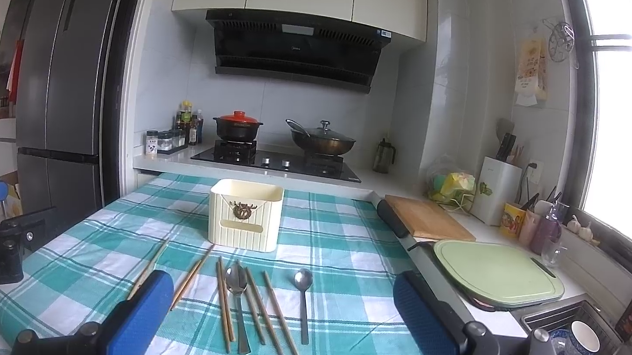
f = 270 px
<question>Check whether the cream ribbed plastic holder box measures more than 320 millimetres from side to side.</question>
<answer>nope</answer>
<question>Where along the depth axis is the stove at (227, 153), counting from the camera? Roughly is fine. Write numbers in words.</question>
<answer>one thousand two hundred fifty-three millimetres</answer>
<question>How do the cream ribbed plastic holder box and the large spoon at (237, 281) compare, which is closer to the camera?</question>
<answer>the large spoon</answer>
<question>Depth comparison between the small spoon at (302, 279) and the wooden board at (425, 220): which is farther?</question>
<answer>the wooden board</answer>
